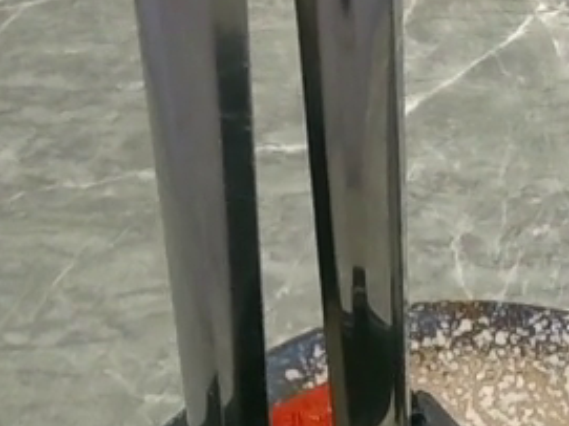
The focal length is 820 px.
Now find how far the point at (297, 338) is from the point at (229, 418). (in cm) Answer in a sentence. As the crow flies, the point at (229, 418) to the point at (297, 338) is 21.8 centimetres.
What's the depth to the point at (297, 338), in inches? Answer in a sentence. The z-distance from the camera to the point at (297, 338) is 12.2 inches.
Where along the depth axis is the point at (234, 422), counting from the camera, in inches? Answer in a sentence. The estimated depth of the point at (234, 422) from the camera is 3.7 inches.
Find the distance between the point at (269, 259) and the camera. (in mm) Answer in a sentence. Relative to the camera, the point at (269, 259) sits at a depth of 365 millimetres.
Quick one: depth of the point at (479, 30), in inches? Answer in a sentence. The point at (479, 30) lies at roughly 18.6 inches from the camera.
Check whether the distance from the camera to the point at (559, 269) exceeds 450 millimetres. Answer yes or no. no
